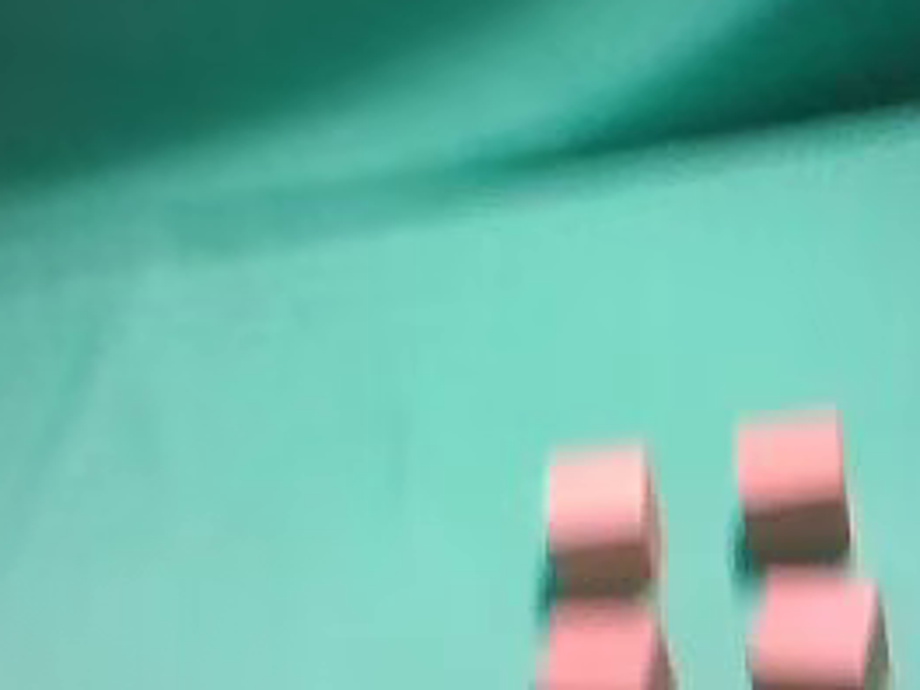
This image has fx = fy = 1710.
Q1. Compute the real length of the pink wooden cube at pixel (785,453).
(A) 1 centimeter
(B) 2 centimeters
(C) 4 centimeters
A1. C

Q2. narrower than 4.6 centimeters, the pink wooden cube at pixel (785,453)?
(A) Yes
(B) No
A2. A

